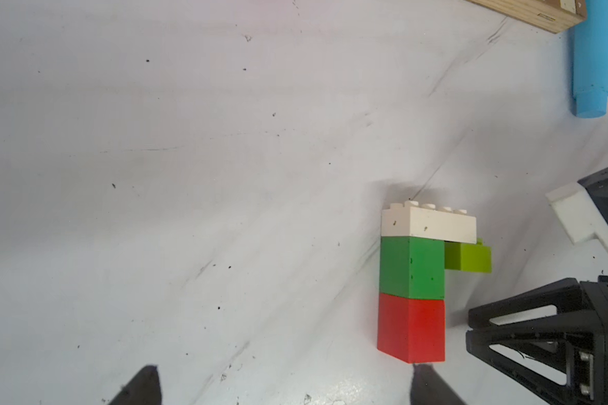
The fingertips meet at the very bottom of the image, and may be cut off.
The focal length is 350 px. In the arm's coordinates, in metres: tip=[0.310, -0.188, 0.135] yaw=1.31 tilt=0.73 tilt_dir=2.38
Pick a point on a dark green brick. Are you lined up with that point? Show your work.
Dark green brick: at (411, 258)
Where the gripper would land, going straight down: (206, 313)
Error right in the picture ≈ 0.128 m
Error up in the picture ≈ 0.029 m
Picture right, in the arm's axes = (cos(yaw), sin(yaw)) = (cos(1.31), sin(1.31)) = (0.258, 0.966)
Picture up, in the arm's axes = (-sin(yaw), cos(yaw)) = (-0.966, 0.258)
Move = error right × picture right + error up × picture up = 0.128 × (0.258, 0.966) + 0.029 × (-0.966, 0.258) = (0.005, 0.131) m
Goal = tip + move = (0.310, -0.188) + (0.005, 0.131) = (0.315, -0.057) m
Distance to move = √(0.005² + 0.131²) = 0.131 m
Lined up (within 0.02 m)? 0.131 ≥ 0.02, so no
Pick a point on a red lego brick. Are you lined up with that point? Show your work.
Red lego brick: at (411, 318)
Where the gripper would land, going straight down: (206, 313)
Error right in the picture ≈ 0.126 m
Error up in the picture ≈ -0.007 m
Picture right, in the arm's axes = (cos(yaw), sin(yaw)) = (cos(1.31), sin(1.31)) = (0.258, 0.966)
Picture up, in the arm's axes = (-sin(yaw), cos(yaw)) = (-0.966, 0.258)
Move = error right × picture right + error up × picture up = 0.126 × (0.258, 0.966) + (-0.007) × (-0.966, 0.258) = (0.039, 0.120) m
Goal = tip + move = (0.310, -0.188) + (0.039, 0.120) = (0.349, -0.068) m
Distance to move = √(0.039² + 0.120²) = 0.126 m
Lined up (within 0.02 m)? 0.126 ≥ 0.02, so no
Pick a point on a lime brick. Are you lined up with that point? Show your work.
Lime brick: at (470, 258)
Where the gripper would land, going straight down: (206, 313)
Error right in the picture ≈ 0.179 m
Error up in the picture ≈ 0.029 m
Picture right, in the arm's axes = (cos(yaw), sin(yaw)) = (cos(1.31), sin(1.31)) = (0.258, 0.966)
Picture up, in the arm's axes = (-sin(yaw), cos(yaw)) = (-0.966, 0.258)
Move = error right × picture right + error up × picture up = 0.179 × (0.258, 0.966) + 0.029 × (-0.966, 0.258) = (0.018, 0.180) m
Goal = tip + move = (0.310, -0.188) + (0.018, 0.180) = (0.328, -0.008) m
Distance to move = √(0.018² + 0.180²) = 0.181 m
Lined up (within 0.02 m)? 0.181 ≥ 0.02, so no
